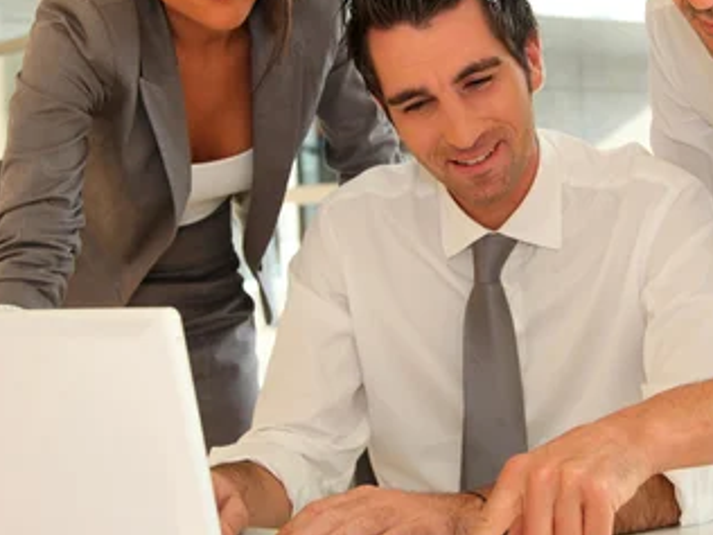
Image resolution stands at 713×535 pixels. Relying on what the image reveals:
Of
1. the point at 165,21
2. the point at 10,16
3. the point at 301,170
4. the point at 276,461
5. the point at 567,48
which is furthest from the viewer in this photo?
the point at 10,16

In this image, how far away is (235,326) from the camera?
2.32m

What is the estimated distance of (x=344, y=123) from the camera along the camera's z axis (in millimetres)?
2195

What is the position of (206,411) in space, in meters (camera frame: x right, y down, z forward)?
(-0.25, 0.24, 2.31)

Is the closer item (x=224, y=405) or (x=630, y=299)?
(x=630, y=299)

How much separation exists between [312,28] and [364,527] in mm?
1020

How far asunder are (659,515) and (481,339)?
0.39 metres

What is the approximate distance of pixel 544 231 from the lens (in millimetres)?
1655

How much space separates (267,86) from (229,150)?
0.15m

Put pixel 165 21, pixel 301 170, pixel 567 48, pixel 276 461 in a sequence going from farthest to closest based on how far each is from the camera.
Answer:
pixel 301 170 > pixel 567 48 > pixel 165 21 > pixel 276 461

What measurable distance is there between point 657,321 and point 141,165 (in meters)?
0.86

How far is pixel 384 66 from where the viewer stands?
168cm

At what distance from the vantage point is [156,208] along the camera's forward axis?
2098 mm

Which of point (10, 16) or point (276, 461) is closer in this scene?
point (276, 461)

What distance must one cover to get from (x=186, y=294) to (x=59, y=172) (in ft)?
1.48

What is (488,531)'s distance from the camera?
102 cm

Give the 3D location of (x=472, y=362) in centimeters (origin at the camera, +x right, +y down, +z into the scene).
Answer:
(14, 11, 157)

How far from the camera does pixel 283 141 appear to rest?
2.06 meters

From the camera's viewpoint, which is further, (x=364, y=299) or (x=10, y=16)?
(x=10, y=16)

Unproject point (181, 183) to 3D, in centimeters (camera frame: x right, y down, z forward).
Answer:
(-26, -13, 203)

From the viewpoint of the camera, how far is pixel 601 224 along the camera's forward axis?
5.45ft

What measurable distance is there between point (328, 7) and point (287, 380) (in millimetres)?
627

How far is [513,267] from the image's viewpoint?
168 centimetres
